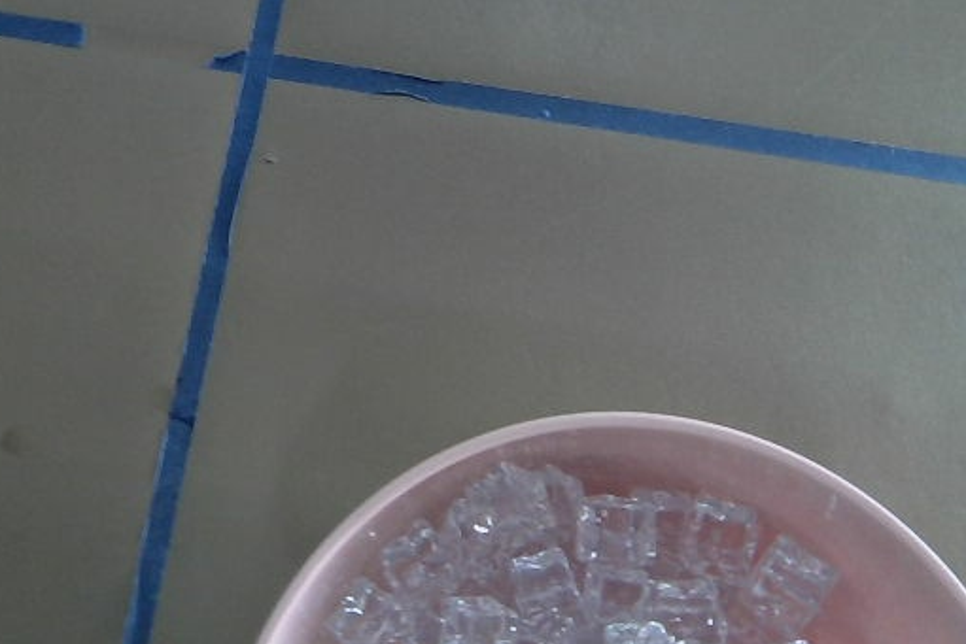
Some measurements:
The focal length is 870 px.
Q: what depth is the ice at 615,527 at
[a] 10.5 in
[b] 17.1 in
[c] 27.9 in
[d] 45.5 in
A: a
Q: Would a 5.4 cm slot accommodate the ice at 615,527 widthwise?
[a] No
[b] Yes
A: b
